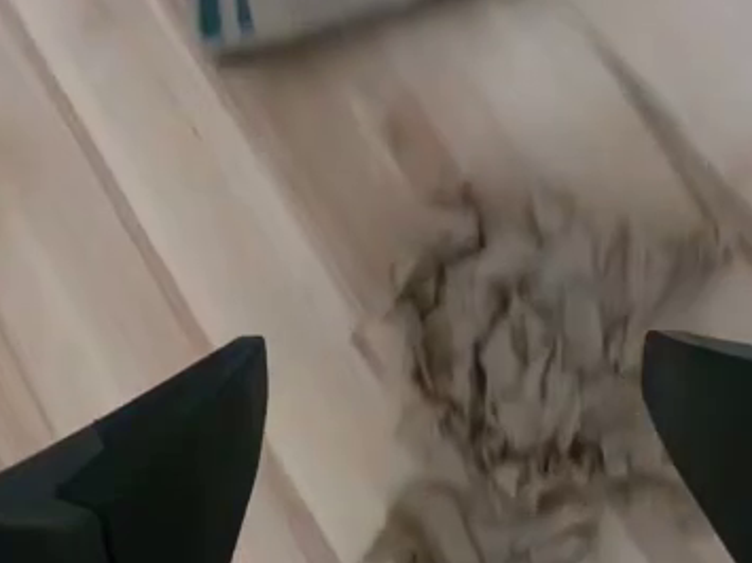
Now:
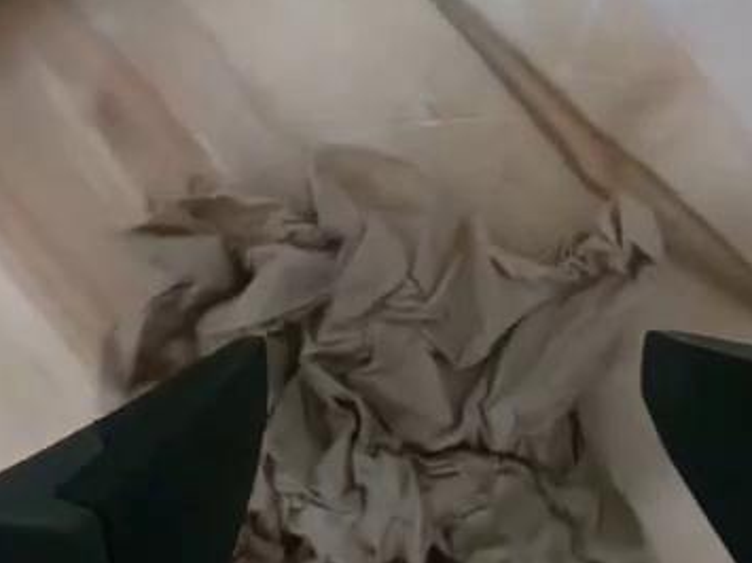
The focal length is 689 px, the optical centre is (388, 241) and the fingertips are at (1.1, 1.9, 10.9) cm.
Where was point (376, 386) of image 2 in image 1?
[564, 328]
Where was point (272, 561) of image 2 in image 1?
[461, 437]
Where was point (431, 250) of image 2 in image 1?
[605, 247]
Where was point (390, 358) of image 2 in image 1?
[573, 311]
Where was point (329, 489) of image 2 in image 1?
[529, 391]
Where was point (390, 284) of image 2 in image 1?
[580, 267]
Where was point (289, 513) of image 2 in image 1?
[489, 404]
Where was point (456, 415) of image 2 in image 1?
[605, 350]
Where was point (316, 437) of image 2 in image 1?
[520, 357]
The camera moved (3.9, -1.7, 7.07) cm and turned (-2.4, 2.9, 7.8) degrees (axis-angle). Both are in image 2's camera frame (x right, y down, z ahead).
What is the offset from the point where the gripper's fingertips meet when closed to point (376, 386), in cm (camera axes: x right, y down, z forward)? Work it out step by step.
Match in image 1: (564, 328)
Lens distortion: small
Corrected for the turn = (564, 328) rotated by (2.4, -2.9, -7.8) degrees = (535, 276)
Disparity in x = 535 - 376 = 159 px
Pixels from centre = 535 - 388 = 147 px
Depth = (focal length × move right - pixels from centre × move ahead) / disparity = (689 × 3.9 - 147 × 7.07) / 159 = (2687.1 - 1039.29) / 159 = 1647.81 / 159 = 10.4 cm
Right of the camera = (x - centre x) × depth / focal length = (376 - 388) × 10.4 / 689 = -0.2 cm
Down from the camera = (y - centre y) × depth / focal length = (386 - 241) × 10.4 / 689 = 2.2 cm
Offset = (right, down, depth) - fingertips = (-0.2, 2.2, 10.4) - (1.1, 1.9, 10.9) = (-1.3, 0.3, -0.5) cm
Between the fingers? yes
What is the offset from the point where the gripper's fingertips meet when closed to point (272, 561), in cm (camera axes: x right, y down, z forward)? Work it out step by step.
Match in image 1: (461, 437)
Lens distortion: small
Corrected for the turn = (461, 437) rotated by (2.4, -2.9, -7.8) degrees = (449, 396)
Disparity in x = 449 - 272 = 177 px
Pixels from centre = 449 - 388 = 61 px
Depth = (focal length × move right - pixels from centre × move ahead) / disparity = (689 × 3.9 - 61 × 7.07) / 177 = (2687.1 - 431.27) / 177 = 2255.83 / 177 = 12.7 cm
Right of the camera = (x - centre x) × depth / focal length = (272 - 388) × 12.7 / 689 = -2.1 cm
Down from the camera = (y - centre y) × depth / focal length = (561 - 241) × 12.7 / 689 = 5.9 cm
Offset = (right, down, depth) - fingertips = (-2.1, 5.9, 12.7) - (1.1, 1.9, 10.9) = (-3.2, 4.0, 1.8) cm
Between the fingers? no
